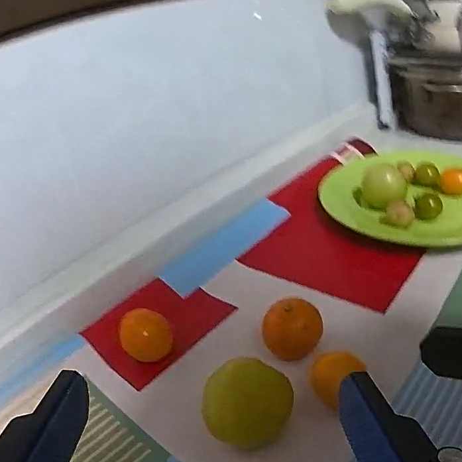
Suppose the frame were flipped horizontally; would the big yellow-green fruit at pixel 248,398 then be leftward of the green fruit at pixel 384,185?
No.

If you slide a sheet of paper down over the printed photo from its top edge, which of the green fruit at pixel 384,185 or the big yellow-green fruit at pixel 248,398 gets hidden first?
The green fruit.

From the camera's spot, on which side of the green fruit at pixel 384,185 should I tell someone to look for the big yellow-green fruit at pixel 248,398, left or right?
Left.

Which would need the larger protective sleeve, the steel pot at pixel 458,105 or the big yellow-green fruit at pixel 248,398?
The steel pot.

